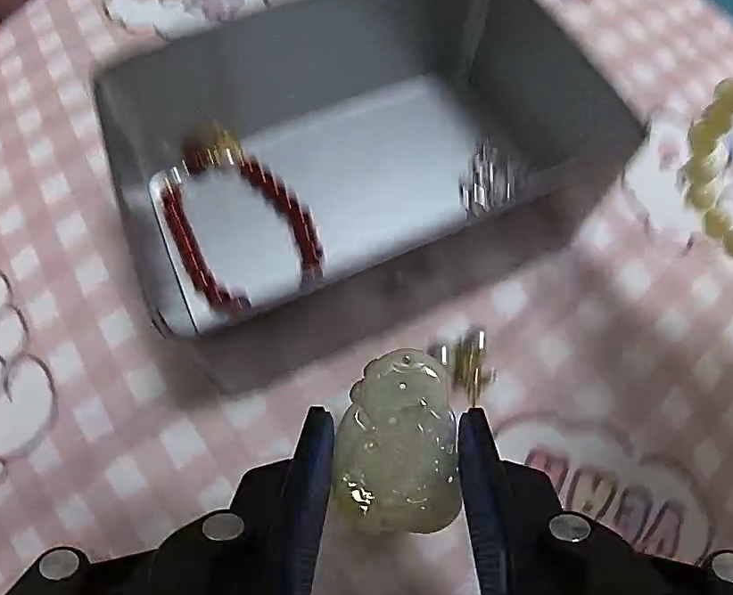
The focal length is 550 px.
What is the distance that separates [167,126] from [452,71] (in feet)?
0.399

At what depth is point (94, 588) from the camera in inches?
2.54

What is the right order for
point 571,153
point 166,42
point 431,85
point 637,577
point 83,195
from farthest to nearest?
point 431,85 → point 83,195 → point 571,153 → point 166,42 → point 637,577

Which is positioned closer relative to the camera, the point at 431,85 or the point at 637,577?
the point at 637,577

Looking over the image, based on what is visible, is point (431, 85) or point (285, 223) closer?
point (285, 223)

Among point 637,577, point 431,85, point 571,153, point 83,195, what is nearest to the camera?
point 637,577

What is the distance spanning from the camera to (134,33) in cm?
23.2

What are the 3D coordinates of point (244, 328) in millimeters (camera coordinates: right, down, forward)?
(-27, 7, 121)

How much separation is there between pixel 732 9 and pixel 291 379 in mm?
963

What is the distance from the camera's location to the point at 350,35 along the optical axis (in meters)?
0.181

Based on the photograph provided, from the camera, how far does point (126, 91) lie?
0.493 ft

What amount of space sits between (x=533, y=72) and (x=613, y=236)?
72 mm

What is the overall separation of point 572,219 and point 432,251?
0.065m

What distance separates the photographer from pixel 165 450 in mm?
166

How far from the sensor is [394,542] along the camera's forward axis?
159mm

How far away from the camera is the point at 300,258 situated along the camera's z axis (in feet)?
0.623

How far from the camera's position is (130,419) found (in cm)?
16.9

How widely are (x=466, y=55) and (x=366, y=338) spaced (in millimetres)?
127

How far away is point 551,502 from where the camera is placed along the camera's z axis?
0.086 m

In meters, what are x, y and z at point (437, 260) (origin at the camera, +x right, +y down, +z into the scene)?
(0.019, -0.010, 0.143)

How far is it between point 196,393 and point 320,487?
90 millimetres

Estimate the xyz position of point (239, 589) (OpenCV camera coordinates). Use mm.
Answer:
(-18, 41, 68)
